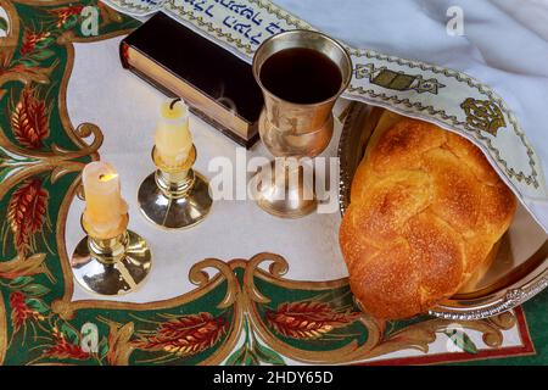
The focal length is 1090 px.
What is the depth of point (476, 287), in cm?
113.5
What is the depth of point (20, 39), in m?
1.284
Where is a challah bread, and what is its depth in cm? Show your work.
Position in the image: (420, 218)
Edges: (381, 316), (452, 133)
Span in the image = √((452 - 381)² + (316 - 133)²) = 196 px
Actual span ≈ 19.3 cm
Depth = focal length × actual span / span in the image = 1090 × 19.3 / 196 = 107.3 cm
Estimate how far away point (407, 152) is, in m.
1.098
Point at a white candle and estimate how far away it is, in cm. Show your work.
Position in the image: (102, 200)
Edges: (98, 161), (107, 237)
Span in the image = √((107 - 98)² + (237 - 161)²) = 77 px
Actual span ≈ 7.4 cm
Depth = focal length × actual span / span in the image = 1090 × 7.4 / 77 = 104.8 cm
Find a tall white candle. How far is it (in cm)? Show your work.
Position in the image: (173, 134)
Edges: (171, 101), (173, 166)
Span in the image = √((173 - 171)² + (166 - 101)²) = 65 px
Actual span ≈ 6.5 cm
Depth = focal length × actual span / span in the image = 1090 × 6.5 / 65 = 109.0 cm
